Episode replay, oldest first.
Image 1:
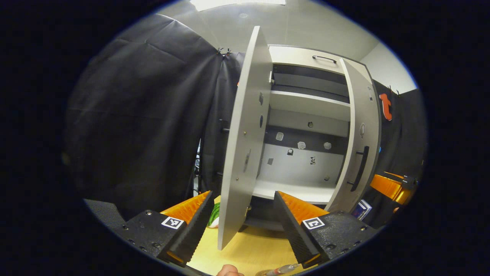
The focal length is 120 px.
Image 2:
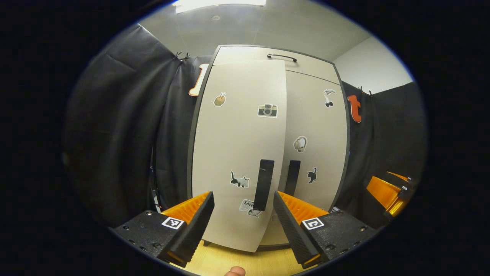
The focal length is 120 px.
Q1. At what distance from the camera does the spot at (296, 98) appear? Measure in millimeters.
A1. Estimated at 341mm.

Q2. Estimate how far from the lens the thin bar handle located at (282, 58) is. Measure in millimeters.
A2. Around 359mm.

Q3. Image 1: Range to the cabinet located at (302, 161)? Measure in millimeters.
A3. Its depth is about 624mm.

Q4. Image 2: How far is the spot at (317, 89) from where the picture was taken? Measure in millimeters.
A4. Maybe 338mm.

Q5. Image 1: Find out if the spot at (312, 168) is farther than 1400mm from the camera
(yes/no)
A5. No.

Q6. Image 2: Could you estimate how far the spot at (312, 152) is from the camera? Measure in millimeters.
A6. Approximately 320mm.

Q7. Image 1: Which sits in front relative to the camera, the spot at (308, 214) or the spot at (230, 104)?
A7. Closer: the spot at (308, 214)

